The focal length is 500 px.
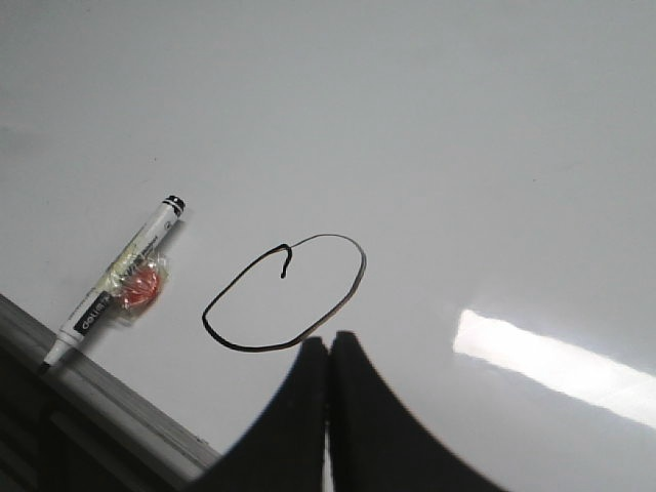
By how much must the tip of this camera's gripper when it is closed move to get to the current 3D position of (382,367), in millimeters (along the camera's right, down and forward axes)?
(28, 43, 166)

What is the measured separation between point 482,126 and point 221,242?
207mm

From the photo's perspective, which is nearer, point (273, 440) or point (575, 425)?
point (273, 440)

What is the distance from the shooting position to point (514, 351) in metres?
0.28

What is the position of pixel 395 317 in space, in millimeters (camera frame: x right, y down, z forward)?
(38, 49, 299)

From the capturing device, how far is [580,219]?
0.31 meters

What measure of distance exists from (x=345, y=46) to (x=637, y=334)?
32.3cm

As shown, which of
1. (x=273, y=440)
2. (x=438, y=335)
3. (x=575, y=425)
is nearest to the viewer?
(x=273, y=440)

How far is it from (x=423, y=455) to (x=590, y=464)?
0.718 feet

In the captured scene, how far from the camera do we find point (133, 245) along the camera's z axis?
13.11 inches

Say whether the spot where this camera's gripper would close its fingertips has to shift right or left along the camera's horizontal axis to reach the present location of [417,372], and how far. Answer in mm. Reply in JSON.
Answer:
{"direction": "right", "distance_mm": 47}

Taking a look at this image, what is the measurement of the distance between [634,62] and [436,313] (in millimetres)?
255

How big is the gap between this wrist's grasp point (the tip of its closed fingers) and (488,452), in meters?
0.17

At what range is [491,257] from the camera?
1.017 feet

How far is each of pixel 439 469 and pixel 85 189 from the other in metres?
0.41

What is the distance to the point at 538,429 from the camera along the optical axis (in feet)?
0.83

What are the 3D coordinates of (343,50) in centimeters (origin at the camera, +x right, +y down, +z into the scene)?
(1.0, -16.4, 44.9)

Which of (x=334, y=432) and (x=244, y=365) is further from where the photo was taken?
(x=244, y=365)

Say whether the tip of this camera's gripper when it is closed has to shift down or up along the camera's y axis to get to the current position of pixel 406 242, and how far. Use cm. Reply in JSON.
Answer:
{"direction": "up", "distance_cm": 2.7}

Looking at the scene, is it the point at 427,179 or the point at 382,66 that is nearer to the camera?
the point at 427,179

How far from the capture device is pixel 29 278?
1.197ft

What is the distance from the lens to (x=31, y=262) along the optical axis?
0.37m

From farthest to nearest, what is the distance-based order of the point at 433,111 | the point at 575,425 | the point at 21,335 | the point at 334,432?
the point at 433,111 > the point at 21,335 > the point at 575,425 > the point at 334,432

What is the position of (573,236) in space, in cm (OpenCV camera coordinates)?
(14.7, 0.1, 30.9)

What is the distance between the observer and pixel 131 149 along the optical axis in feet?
1.39

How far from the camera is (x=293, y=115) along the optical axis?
0.41 meters

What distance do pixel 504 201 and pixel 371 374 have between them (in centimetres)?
26.7
